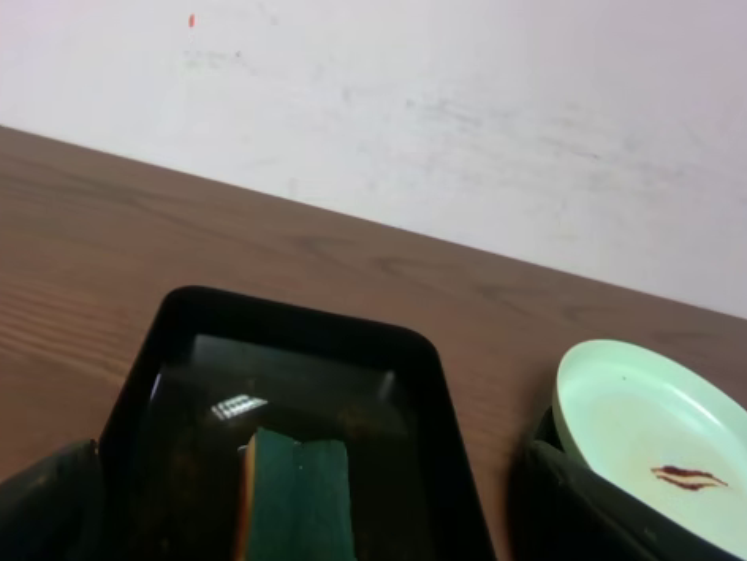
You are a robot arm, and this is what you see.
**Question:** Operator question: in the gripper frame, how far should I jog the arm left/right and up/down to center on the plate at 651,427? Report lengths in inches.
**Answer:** 9.7 in right; 7.1 in down.

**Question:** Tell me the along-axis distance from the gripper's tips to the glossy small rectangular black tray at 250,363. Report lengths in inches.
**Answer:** 8.9 in.

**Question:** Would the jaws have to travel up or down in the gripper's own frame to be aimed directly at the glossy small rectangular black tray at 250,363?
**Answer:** Down.

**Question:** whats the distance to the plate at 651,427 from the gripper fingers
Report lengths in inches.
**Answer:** 14.7 in.

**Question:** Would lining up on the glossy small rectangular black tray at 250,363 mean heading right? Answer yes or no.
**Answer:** No.

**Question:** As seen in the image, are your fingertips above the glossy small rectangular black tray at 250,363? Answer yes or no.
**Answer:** No.

